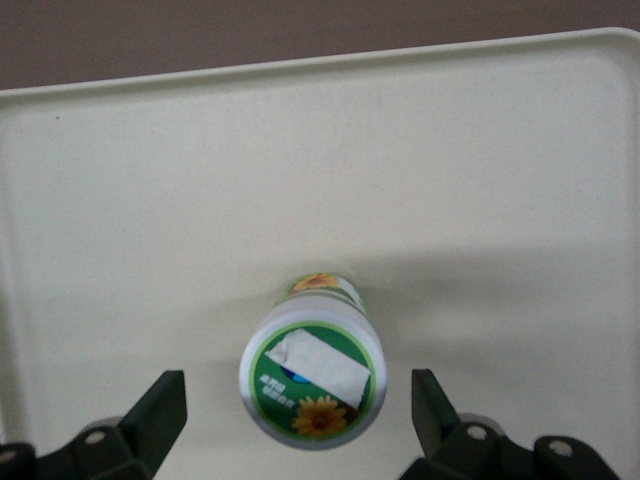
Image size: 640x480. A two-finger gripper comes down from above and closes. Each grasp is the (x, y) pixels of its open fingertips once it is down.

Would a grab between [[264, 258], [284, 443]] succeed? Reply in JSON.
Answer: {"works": true}

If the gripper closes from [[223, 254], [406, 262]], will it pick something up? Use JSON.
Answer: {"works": false, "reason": "slips"}

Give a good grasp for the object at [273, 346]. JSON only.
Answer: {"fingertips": [[231, 337], [404, 361]]}

